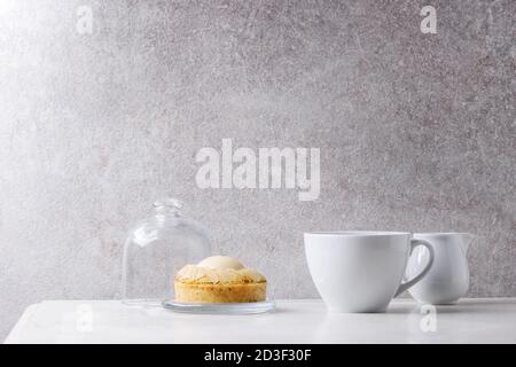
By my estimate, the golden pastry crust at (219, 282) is 4.0 feet from the camera.
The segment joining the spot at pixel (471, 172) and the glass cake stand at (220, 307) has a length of 1.2 feet.
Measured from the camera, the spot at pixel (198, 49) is 4.5 feet away.
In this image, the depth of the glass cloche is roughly 4.4 feet.
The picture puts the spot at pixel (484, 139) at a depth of 4.7 feet.
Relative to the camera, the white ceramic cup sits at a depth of 4.0 feet.
